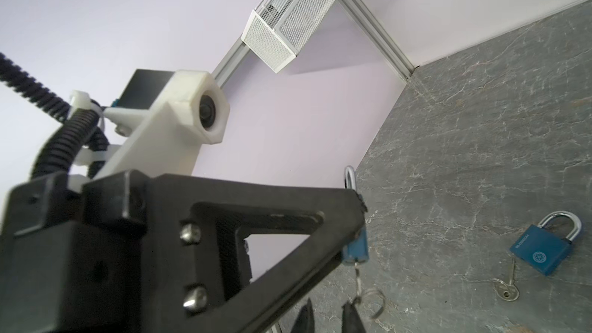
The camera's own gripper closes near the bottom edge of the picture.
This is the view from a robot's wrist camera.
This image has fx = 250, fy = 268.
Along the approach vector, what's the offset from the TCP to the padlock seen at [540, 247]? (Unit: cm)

Approx. 13 centimetres.

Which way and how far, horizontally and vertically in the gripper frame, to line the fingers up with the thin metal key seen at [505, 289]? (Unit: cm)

The gripper should go 19 centimetres to the right and 13 centimetres down.

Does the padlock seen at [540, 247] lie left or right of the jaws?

I'm going with right.

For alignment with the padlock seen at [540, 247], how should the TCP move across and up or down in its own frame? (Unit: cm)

The sideways and vertical offset from the gripper's axis to the padlock seen at [540, 247] is 21 centimetres to the right and 8 centimetres down.

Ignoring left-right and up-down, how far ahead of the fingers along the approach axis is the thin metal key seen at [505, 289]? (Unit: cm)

12 centimetres forward.

